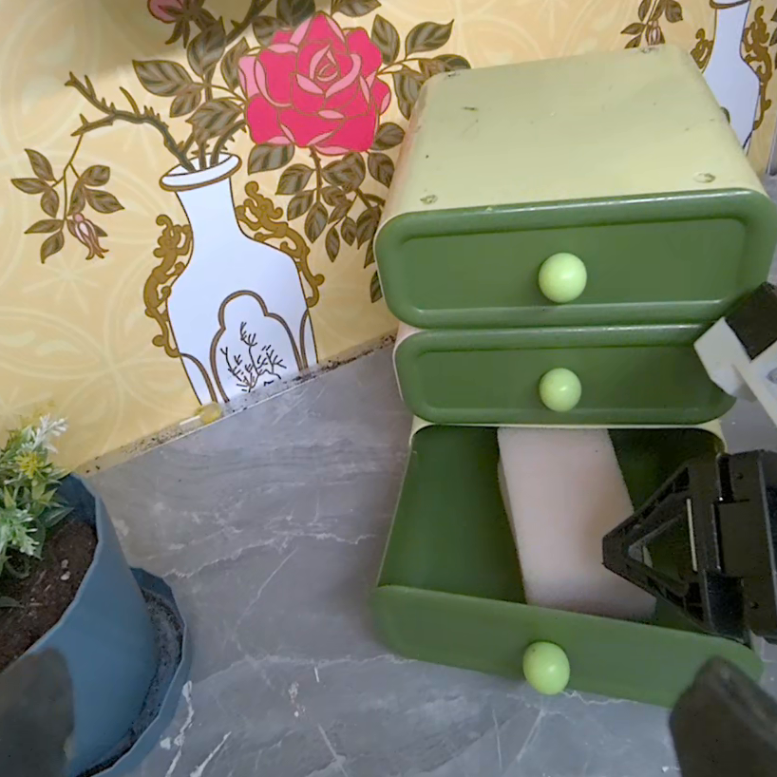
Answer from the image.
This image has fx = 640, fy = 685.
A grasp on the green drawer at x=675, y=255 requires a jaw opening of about 0.061 m.
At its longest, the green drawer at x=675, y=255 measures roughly 0.178 m.
